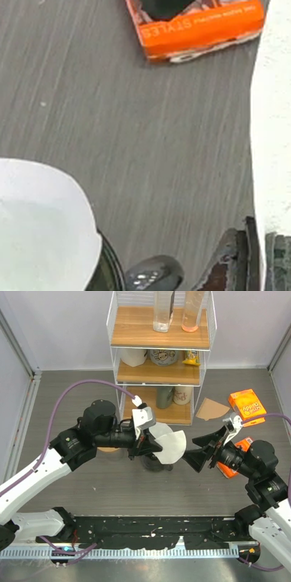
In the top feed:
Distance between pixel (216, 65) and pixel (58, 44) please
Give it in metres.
0.127 metres
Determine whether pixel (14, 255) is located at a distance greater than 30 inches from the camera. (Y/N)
N
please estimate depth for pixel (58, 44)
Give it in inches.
20.6 inches
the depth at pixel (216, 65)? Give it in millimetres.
503 millimetres
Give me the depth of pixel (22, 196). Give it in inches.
10.4 inches
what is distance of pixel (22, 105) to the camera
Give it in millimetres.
501 millimetres
